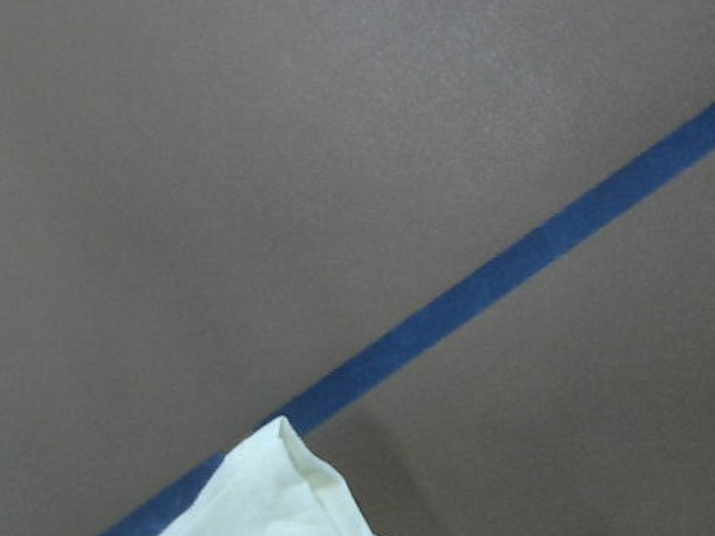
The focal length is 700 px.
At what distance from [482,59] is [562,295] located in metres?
0.072

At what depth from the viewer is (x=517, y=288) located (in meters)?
0.183

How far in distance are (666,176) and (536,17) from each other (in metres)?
0.059

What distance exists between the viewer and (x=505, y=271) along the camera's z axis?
18.5 cm

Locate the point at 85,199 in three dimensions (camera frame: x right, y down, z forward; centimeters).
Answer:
(-8.6, -2.2, 22.6)

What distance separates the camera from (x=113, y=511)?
8.04 inches

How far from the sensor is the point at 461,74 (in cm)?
19.8

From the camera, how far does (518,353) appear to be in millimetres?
180

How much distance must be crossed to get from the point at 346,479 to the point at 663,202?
0.111 metres

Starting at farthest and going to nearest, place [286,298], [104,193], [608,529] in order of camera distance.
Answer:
[104,193] > [286,298] > [608,529]

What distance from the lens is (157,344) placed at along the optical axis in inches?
8.28

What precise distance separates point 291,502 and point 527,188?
10.4 centimetres

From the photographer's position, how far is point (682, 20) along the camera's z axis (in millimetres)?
183

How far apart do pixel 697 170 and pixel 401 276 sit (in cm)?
8.3

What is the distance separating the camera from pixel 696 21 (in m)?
0.182

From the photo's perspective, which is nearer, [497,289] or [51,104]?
[497,289]

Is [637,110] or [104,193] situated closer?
[637,110]

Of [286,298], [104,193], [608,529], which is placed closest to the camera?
[608,529]

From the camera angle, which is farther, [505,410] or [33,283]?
[33,283]

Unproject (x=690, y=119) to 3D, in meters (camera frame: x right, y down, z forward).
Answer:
(0.088, -0.039, 0.178)

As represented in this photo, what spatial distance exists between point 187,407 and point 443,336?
3.02 inches

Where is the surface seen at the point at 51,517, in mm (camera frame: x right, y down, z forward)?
(-88, 72, 209)

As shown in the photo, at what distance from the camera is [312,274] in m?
0.200
